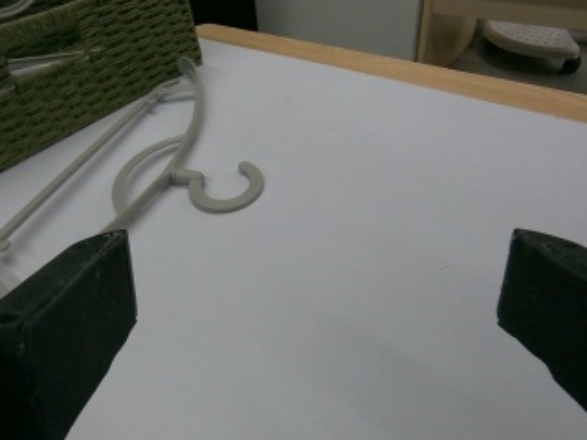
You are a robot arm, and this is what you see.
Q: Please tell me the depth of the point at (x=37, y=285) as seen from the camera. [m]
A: 0.066 metres.
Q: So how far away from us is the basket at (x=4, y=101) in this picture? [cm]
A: 37.4 centimetres.
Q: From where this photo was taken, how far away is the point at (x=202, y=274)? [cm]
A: 27.8 centimetres.
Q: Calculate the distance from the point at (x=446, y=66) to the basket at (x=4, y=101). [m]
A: 1.724 metres.
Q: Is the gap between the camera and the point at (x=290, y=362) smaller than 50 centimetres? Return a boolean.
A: True
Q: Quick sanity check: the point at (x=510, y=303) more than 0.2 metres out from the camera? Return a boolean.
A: False
